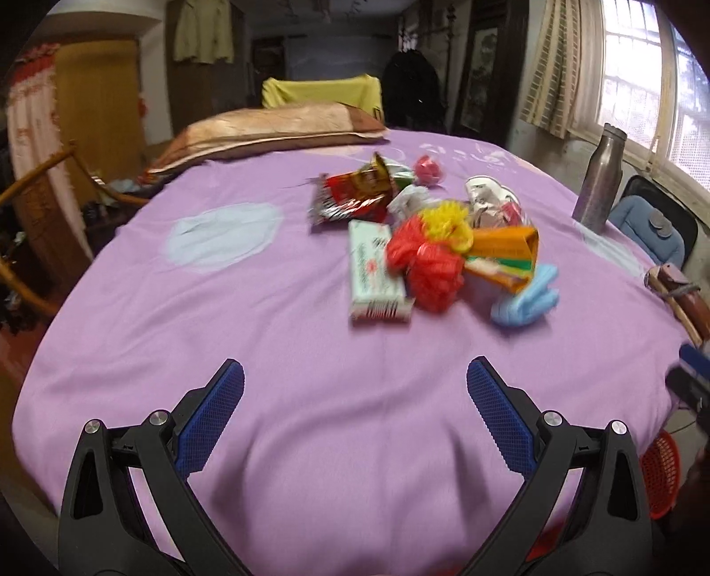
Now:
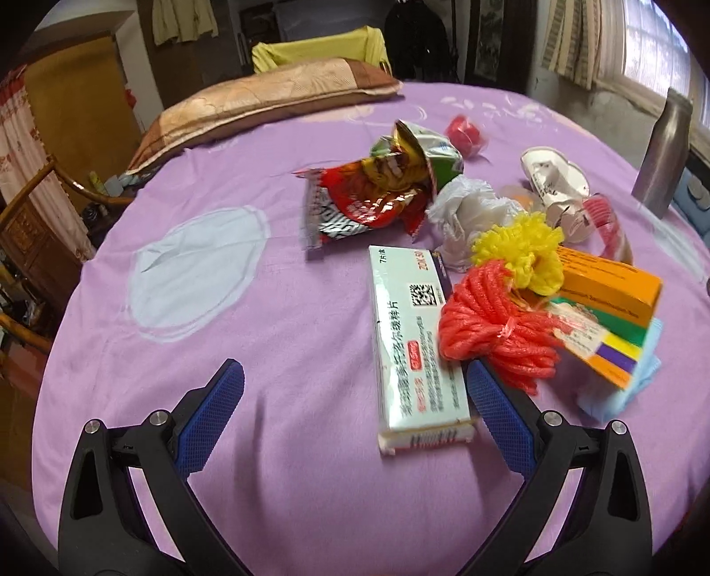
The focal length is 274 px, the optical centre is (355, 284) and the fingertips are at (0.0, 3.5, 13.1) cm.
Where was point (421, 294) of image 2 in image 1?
[379, 242]
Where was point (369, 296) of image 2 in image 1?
[348, 246]
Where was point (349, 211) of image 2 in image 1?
[341, 203]
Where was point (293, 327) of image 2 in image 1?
[297, 264]
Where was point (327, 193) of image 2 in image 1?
[328, 191]
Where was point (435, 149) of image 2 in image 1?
[399, 173]
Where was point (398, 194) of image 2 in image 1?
[372, 196]
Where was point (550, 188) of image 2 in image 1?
[481, 200]
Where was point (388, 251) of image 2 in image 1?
[362, 222]
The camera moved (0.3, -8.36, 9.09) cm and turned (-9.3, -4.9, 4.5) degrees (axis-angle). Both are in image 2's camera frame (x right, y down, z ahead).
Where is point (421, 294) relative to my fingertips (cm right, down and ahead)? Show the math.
In image 1: (379, 242)
Lens distortion: small
Without the rotation = (379, 242) rotated by (9.3, 4.9, -4.5) degrees = (399, 191)
Shift in y = 191 − 294 = -103 px
Pixels from centre = 191 − 284 = -93 px
Depth = (focal length × move down − pixels from centre × move ahead) ÷ shift = (274 × (-8.36) − (-93) × 9.09) ÷ (-103) = (-2290.64 − (-845.37)) ÷ (-103) = -1445.27 ÷ (-103) = 14.0 cm
Right of the camera = (x − centre x) × depth ÷ focal length = (421 − 355) × 14.0 ÷ 274 = 3.4 cm
Down from the camera = (y − centre y) × depth ÷ focal length = (294 − 284) × 14.0 ÷ 274 = 0.5 cm
From the fingertips = (right, down, depth) − fingertips = (3.4, 0.5, 14.0) − (0.0, 3.5, 13.1) = (3.4, -3.0, 0.9) cm
Between the fingers? no
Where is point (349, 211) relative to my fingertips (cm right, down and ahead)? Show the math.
In image 1: (341, 203)
Lens distortion: small
Without the rotation = (341, 203) rotated by (9.3, 4.9, -4.5) degrees = (356, 152)
Shift in y = 152 − 211 = -59 px
Pixels from centre = 152 − 284 = -132 px
Depth = (focal length × move down − pixels from centre × move ahead) ÷ shift = (274 × (-8.36) − (-132) × 9.09) ÷ (-59) = (-2290.64 − (-1199.88)) ÷ (-59) = -1090.76 ÷ (-59) = 18.5 cm
Right of the camera ≈ -0.5 cm
Down from the camera ≈ -5.1 cm
From the fingertips = (right, down, depth) − fingertips = (-0.5, -5.1, 18.5) − (0.0, 3.5, 13.1) = (-0.5, -8.6, 5.4) cm
Between the fingers? no
